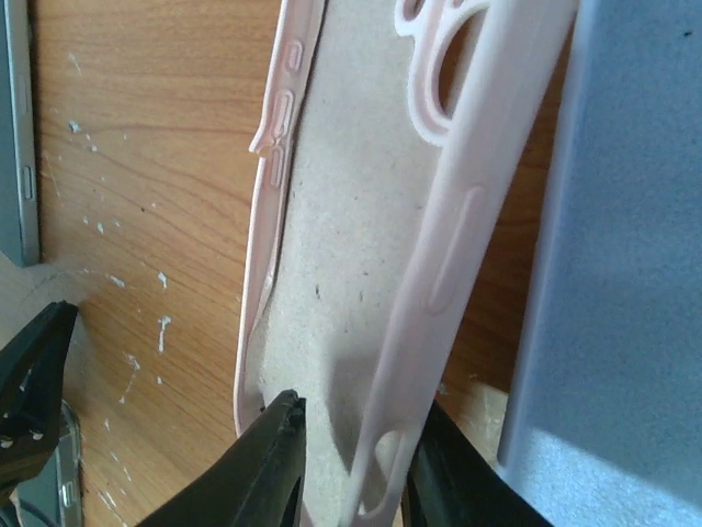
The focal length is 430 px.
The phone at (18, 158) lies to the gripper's left.
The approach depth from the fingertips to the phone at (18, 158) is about 12.4 cm.
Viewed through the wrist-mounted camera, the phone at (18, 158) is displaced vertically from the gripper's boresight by 2.4 cm up.
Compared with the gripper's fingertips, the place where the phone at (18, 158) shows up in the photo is higher.
